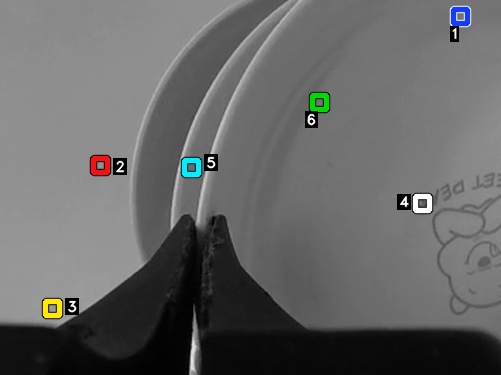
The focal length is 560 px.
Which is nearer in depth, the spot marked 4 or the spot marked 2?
the spot marked 4
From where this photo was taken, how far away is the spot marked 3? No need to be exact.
19 inches
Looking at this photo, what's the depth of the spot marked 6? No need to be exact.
6 inches
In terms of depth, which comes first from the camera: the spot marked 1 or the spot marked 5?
the spot marked 1
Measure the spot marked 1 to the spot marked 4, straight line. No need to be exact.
2 inches
